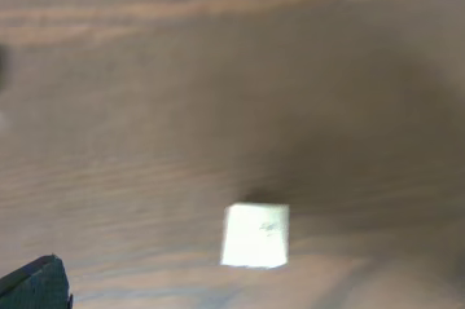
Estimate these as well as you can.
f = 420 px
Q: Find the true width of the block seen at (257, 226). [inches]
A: 1.3 inches
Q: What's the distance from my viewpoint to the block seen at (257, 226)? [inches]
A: 8.6 inches
